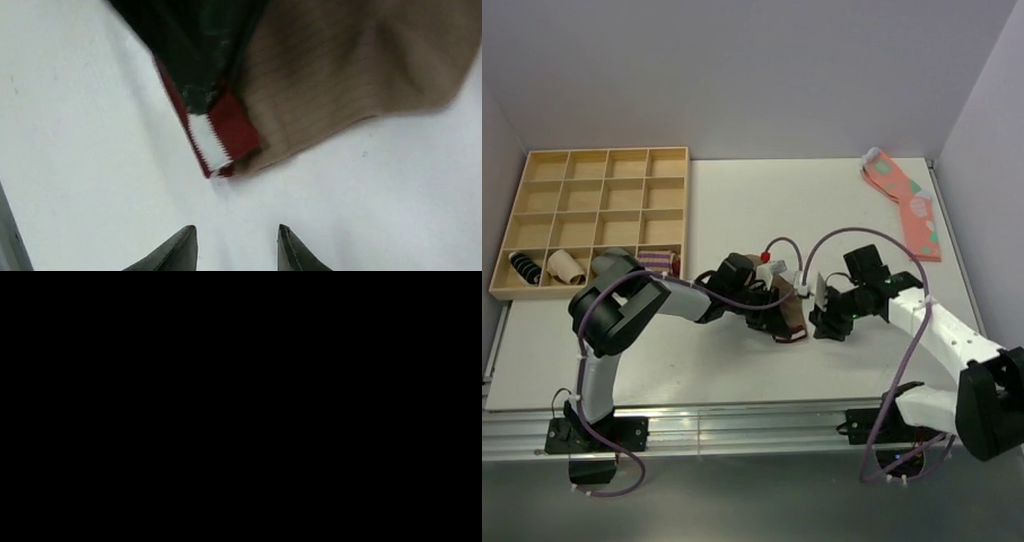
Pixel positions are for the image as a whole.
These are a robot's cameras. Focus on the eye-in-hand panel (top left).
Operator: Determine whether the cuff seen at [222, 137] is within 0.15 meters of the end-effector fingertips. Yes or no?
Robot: yes
